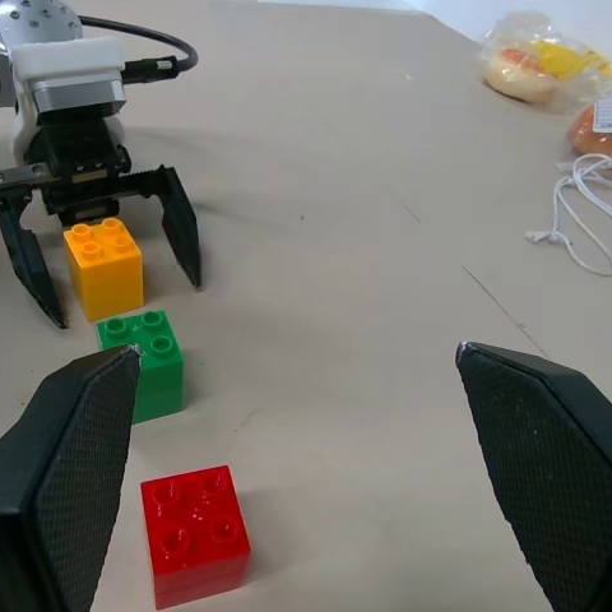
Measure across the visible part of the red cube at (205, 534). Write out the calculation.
True size ≈ 3.2 cm
Edges: (148, 546), (245, 526)
Size in the image = √((245 − 148)² + (546 − 526)²) = 99 px
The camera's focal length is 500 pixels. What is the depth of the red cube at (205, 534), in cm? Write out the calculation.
Distance = focal length × true size / size in the image = 500 × 3.2 / 99 = 16.2 cm
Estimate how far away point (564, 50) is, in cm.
58.3
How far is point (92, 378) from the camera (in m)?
0.08
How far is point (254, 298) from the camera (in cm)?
29.1
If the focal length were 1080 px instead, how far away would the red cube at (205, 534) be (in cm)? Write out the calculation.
Distance = focal length × true size / size in the image = 1080 × 3.2 / 99 = 34.9 cm
